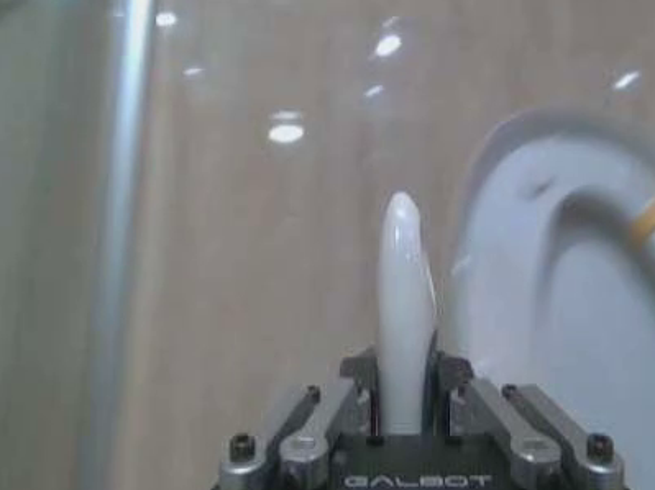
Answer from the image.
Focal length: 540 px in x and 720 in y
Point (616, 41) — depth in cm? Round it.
95 centimetres
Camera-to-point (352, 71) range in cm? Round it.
91 centimetres
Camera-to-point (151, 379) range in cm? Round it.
82 centimetres
